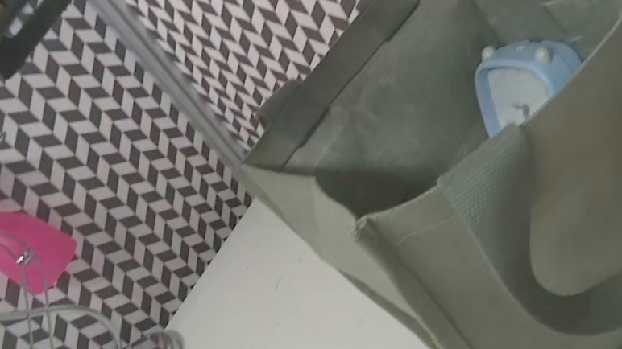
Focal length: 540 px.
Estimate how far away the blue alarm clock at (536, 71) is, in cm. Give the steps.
Real size ≈ 7.5 cm
Endpoints: (477, 97), (577, 54)
Apparent size = √((577 − 477)² + (97 − 54)²) = 109 px
Distance = focal length × real size ÷ apparent size = 540 × 7.5 ÷ 109 = 37.2 cm
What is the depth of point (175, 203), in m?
0.93
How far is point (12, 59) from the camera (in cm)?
22.3
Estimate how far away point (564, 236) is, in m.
0.25
